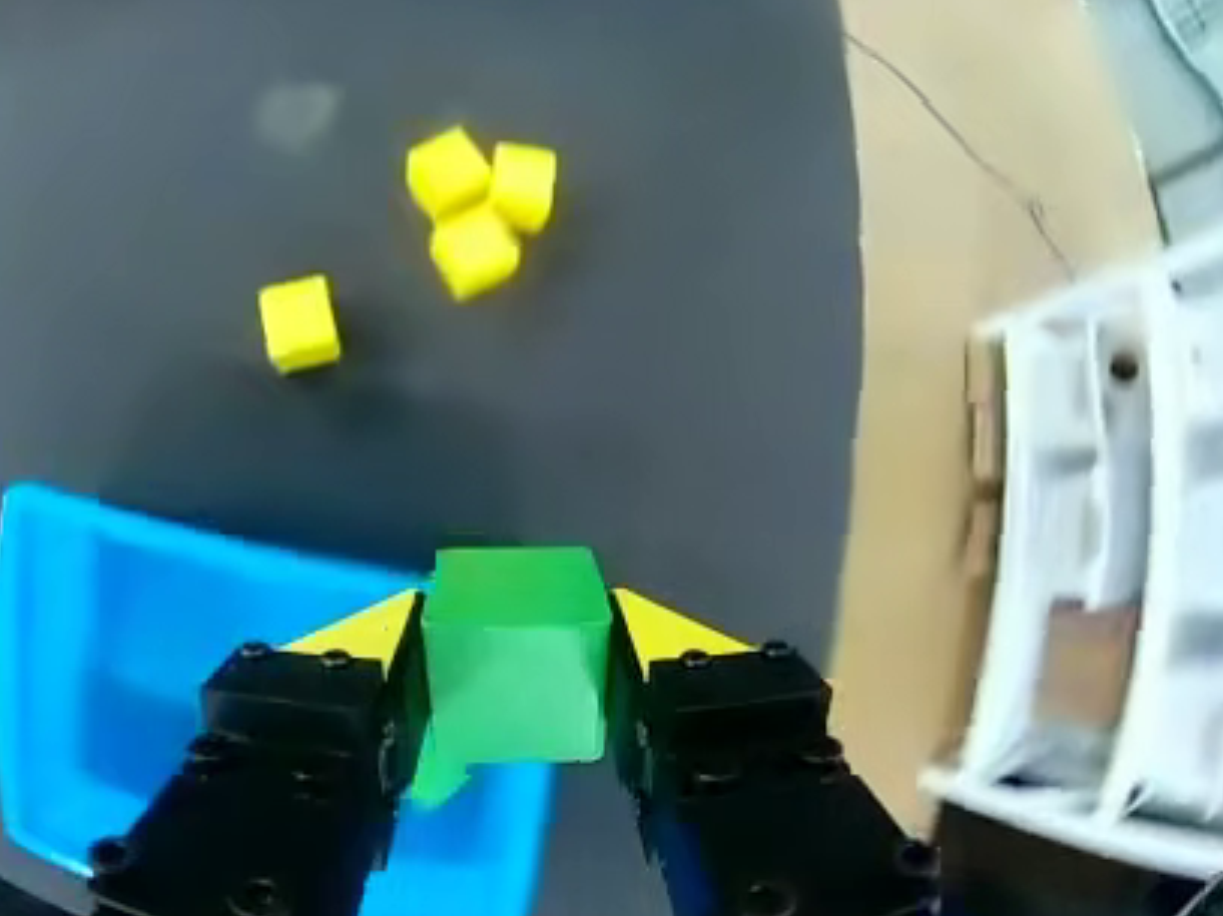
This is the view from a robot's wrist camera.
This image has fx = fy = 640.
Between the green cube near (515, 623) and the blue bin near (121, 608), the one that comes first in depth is the green cube.
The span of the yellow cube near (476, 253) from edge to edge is 4 cm.
